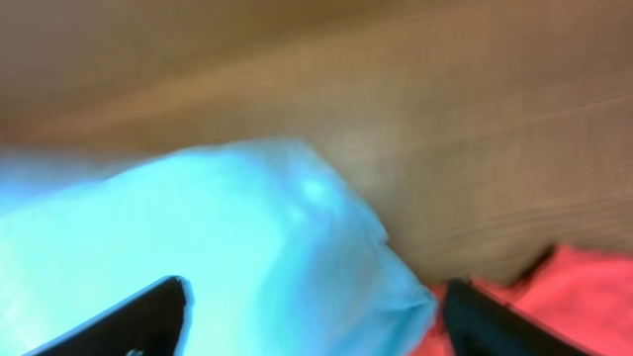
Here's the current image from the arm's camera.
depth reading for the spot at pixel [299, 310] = 30.1 cm
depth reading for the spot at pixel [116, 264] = 34.3 cm
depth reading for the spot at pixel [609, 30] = 33.8 cm
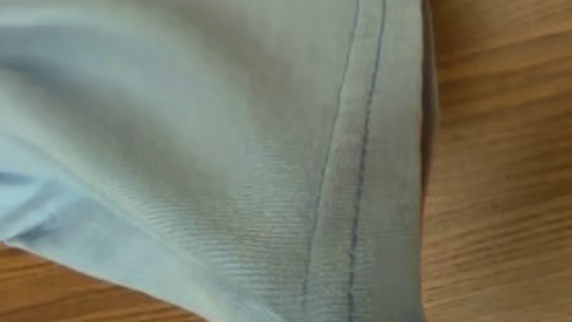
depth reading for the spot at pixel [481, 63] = 30.6 cm
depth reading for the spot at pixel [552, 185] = 30.8 cm
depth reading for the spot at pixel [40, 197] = 37.1 cm
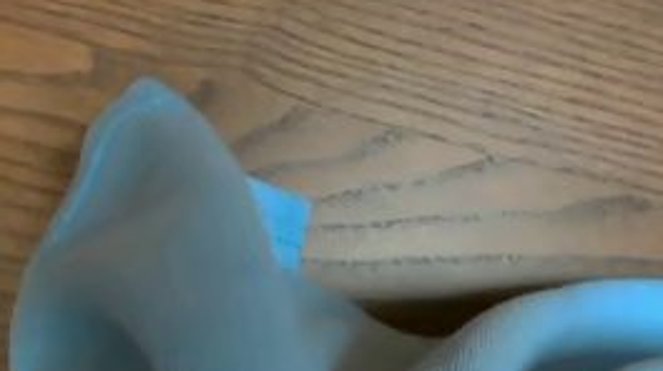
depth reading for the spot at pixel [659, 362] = 24.9 cm
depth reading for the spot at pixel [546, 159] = 27.6 cm
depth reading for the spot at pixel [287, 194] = 26.0 cm
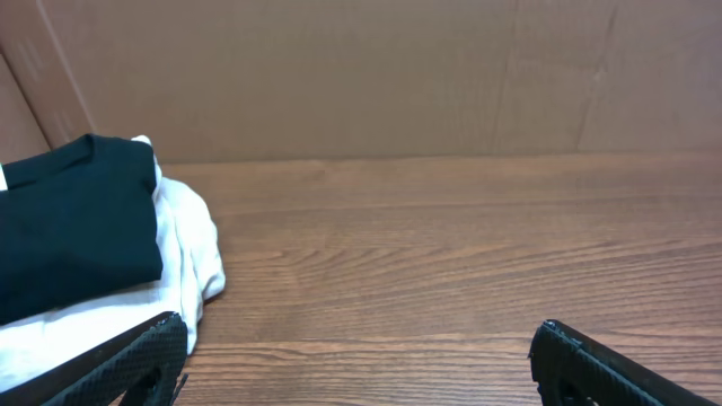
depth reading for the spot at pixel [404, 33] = 52.8 cm
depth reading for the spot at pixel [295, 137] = 61.1 cm
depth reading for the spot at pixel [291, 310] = 32.7 cm
